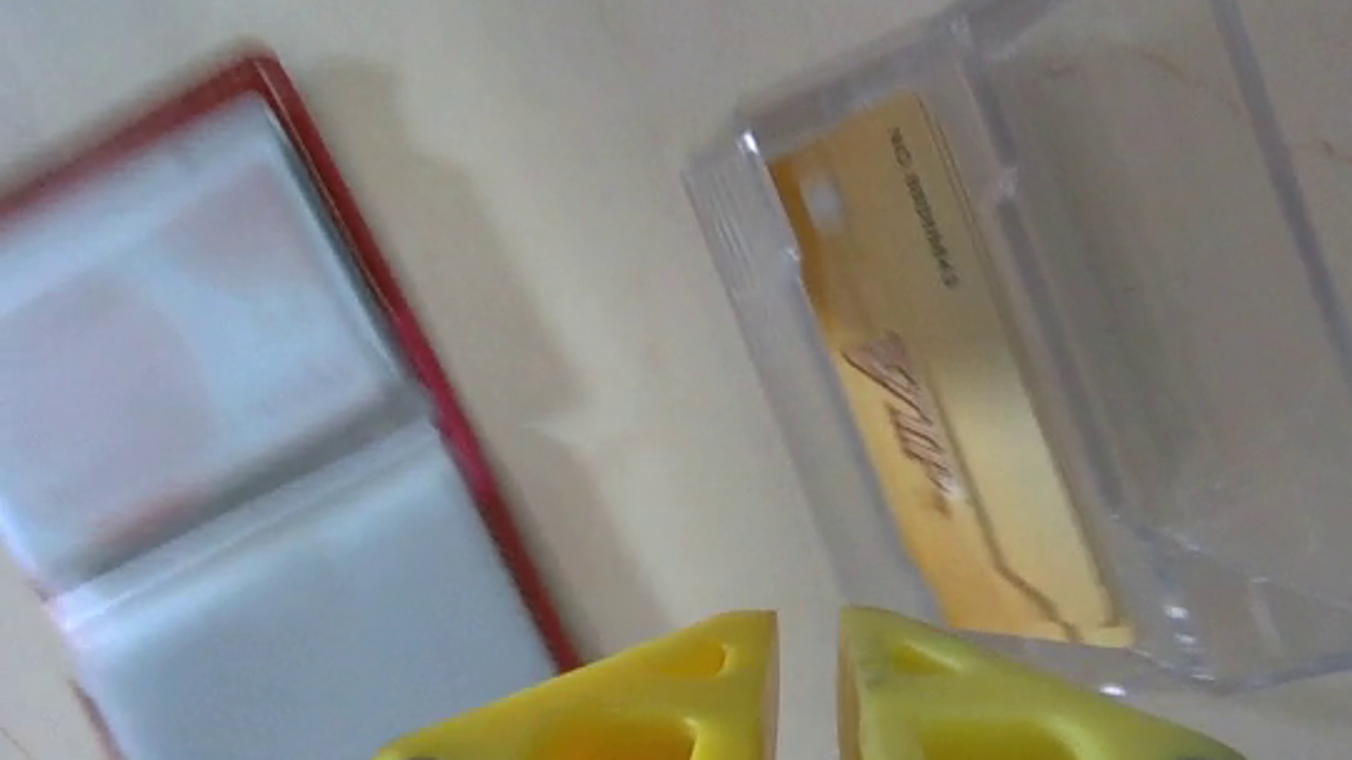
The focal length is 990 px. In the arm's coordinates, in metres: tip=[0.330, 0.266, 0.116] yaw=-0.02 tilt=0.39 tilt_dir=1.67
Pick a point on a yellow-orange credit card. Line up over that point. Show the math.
Yellow-orange credit card: at (938, 386)
Going straight down, the gripper lands at: (829, 435)
Offset right in the image ≈ 0.018 m
Offset up in the image ≈ 0.015 m
Image right, in the arm's axes = (cos(yaw), sin(yaw)) = (cos(-0.02), sin(-0.02)) = (1.000, -0.020)
Image up, in the arm's axes = (-sin(yaw), cos(yaw)) = (0.020, 1.000)
Move = offset right × image right + offset up × image up = 0.018 × (1.000, -0.020) + 0.015 × (0.020, 1.000) = (0.018, 0.015) m
Target = tip + move = (0.330, 0.266) + (0.018, 0.015) = (0.348, 0.281) m
Distance to move = √(0.018² + 0.015²) = 0.023 m
Lined up already (within 0.02 m)? 0.023 ≥ 0.02, so no
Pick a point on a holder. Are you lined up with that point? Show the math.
Holder: at (226, 458)
Going straight down, the gripper lands at: (829, 435)
Offset right in the image ≈ -0.122 m
Offset up in the image ≈ -0.006 m
Image right, in the arm's axes = (cos(yaw), sin(yaw)) = (cos(-0.02), sin(-0.02)) = (1.000, -0.020)
Image up, in the arm's axes = (-sin(yaw), cos(yaw)) = (0.020, 1.000)
Move = offset right × image right + offset up × image up = -0.122 × (1.000, -0.020) + (-0.006) × (0.020, 1.000) = (-0.122, -0.004) m
Target = tip + move = (0.330, 0.266) + (-0.122, -0.004) = (0.208, 0.262) m
Distance to move = √((-0.122)² + (-0.004)²) = 0.122 m
Lined up (within 0.02 m)? 0.122 ≥ 0.02, so no
